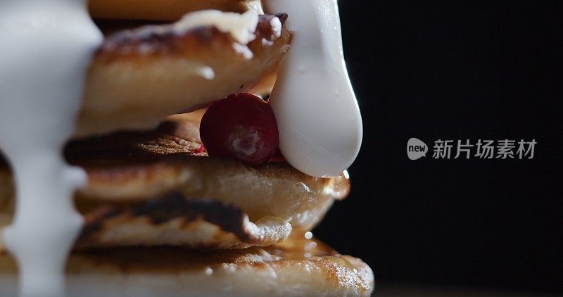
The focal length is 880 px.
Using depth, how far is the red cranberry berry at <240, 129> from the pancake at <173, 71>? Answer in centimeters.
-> 2.2 cm.
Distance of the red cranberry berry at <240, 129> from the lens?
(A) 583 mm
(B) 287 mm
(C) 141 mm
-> C
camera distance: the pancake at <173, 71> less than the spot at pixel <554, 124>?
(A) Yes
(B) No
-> A
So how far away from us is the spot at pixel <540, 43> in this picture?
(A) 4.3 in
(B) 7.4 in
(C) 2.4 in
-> B
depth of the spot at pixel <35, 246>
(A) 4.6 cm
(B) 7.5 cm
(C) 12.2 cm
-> C
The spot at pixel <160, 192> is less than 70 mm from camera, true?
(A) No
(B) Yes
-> A
